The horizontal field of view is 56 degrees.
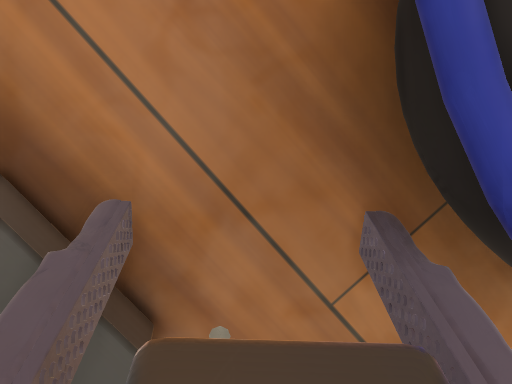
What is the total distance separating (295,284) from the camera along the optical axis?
22.4 centimetres

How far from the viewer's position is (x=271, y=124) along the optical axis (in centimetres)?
21.2

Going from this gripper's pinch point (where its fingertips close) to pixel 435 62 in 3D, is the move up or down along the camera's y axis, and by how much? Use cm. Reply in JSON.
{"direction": "up", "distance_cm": 4.6}

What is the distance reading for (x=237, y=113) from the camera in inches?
8.25

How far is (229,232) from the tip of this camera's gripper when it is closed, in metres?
0.050

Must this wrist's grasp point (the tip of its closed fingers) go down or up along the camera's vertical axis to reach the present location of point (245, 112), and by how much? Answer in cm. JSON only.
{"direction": "up", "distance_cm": 4.7}

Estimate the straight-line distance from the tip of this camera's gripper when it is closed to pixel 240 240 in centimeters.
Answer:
5.1

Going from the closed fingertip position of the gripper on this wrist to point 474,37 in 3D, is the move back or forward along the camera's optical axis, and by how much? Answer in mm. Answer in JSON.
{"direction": "back", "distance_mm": 52}

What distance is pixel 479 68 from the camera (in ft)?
0.381

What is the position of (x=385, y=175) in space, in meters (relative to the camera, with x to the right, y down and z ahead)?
(0.060, -0.008, 0.222)

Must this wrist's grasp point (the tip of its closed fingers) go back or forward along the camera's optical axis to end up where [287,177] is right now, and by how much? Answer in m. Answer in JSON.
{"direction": "forward", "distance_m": 0.048}

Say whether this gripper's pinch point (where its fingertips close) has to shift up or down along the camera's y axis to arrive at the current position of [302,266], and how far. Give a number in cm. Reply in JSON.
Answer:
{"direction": "down", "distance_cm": 2.2}

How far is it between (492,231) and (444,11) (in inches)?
2.69

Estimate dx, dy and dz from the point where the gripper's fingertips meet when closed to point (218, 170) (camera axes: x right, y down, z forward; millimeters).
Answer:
(-14, -22, 44)

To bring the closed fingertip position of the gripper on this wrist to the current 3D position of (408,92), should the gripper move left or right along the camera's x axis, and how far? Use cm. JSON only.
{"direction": "right", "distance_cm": 4.8}

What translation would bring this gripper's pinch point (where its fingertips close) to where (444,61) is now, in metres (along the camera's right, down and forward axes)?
(0.050, -0.045, -0.048)

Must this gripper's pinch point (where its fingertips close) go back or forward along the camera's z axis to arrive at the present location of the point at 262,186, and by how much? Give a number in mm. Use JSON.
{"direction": "forward", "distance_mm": 47}

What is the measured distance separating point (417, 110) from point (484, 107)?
2.6 cm

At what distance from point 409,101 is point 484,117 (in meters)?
0.030

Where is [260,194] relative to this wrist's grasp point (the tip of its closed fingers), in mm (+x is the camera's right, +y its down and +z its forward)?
(5, -11, 48)
